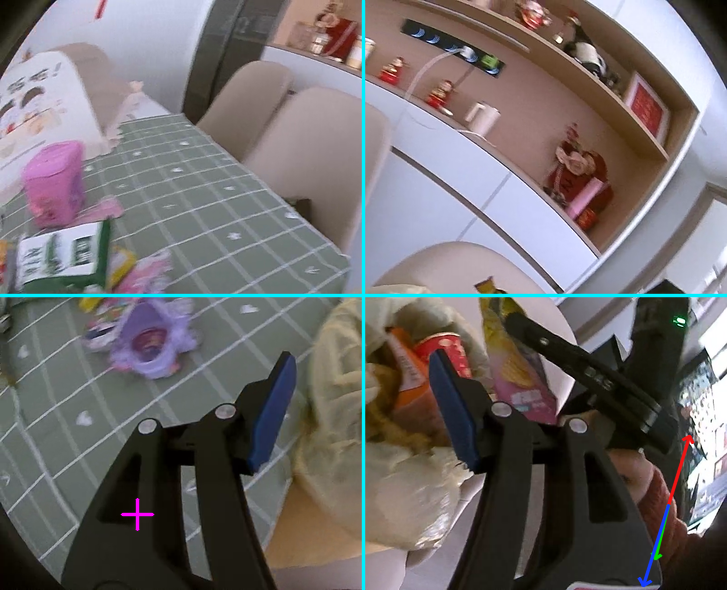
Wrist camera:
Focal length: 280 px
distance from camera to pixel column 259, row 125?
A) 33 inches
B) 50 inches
A
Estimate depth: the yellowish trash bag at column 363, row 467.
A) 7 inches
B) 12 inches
A
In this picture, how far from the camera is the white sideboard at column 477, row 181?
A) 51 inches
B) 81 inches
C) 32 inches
C
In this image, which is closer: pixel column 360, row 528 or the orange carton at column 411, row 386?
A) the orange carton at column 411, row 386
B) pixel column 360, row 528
B
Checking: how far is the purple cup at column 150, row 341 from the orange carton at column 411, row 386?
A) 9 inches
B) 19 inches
A
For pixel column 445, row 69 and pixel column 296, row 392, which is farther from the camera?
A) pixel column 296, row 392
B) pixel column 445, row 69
B
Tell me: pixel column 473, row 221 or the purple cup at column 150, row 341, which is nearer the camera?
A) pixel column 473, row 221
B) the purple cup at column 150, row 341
B
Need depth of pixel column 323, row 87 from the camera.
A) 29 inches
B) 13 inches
A
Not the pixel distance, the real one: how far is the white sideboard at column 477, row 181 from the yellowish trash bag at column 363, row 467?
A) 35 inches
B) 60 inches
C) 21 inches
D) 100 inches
A
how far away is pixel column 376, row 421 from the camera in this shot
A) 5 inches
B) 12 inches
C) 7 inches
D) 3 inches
C
